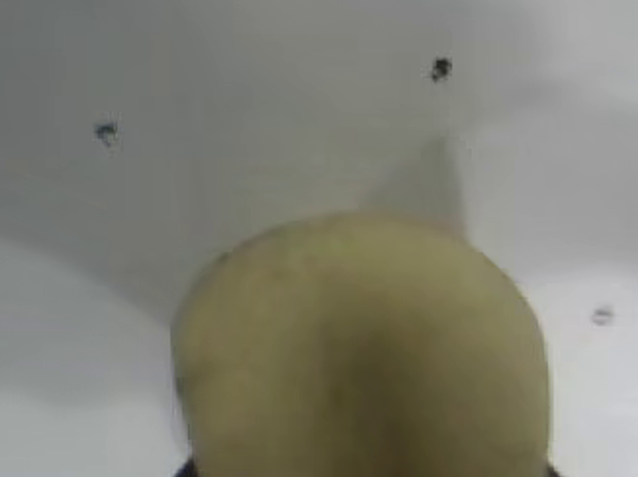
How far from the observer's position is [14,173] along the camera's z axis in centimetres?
13.9

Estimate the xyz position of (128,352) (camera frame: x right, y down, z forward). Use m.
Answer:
(-0.027, 0.016, 0.145)

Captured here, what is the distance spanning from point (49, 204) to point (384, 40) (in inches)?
2.01

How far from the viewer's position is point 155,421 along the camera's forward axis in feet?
0.485

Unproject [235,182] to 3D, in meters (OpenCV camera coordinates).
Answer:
(-0.011, -0.008, 0.137)

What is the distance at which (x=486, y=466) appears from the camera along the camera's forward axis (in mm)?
102

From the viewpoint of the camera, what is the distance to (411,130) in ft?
0.439

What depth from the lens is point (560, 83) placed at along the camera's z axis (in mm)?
131

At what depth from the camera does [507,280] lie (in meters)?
0.135

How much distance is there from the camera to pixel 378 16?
130 mm

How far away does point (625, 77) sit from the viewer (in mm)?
131

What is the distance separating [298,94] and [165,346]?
4.1cm

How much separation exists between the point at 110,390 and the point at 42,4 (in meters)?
0.055

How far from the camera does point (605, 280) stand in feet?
0.455

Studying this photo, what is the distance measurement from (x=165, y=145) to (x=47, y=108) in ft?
0.053

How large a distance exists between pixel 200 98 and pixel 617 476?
0.081 metres

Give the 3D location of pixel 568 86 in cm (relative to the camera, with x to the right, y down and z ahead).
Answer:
(3.3, -2.0, 13.2)
